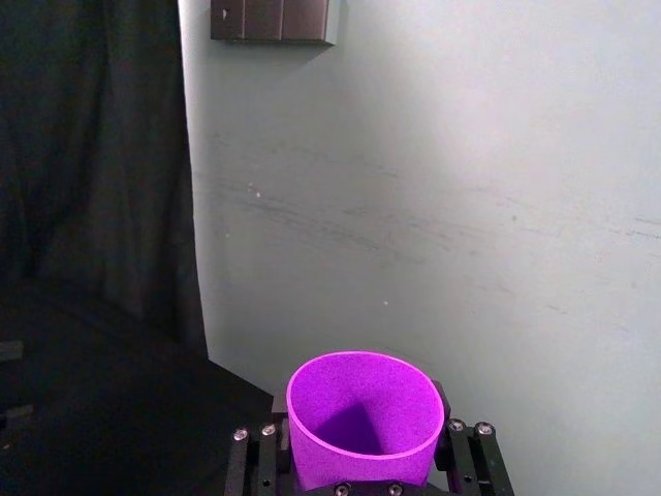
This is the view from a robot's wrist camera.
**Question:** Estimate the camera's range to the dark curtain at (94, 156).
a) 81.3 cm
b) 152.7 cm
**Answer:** a)

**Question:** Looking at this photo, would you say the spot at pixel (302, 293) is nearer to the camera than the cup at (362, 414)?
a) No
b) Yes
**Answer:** a)

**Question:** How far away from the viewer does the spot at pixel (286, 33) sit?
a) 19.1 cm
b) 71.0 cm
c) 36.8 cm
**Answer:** b)

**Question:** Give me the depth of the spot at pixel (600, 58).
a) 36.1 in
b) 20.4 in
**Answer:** b)

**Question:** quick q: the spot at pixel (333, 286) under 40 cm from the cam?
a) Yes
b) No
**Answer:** b)

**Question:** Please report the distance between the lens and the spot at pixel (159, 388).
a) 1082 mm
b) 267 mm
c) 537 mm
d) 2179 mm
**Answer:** c)

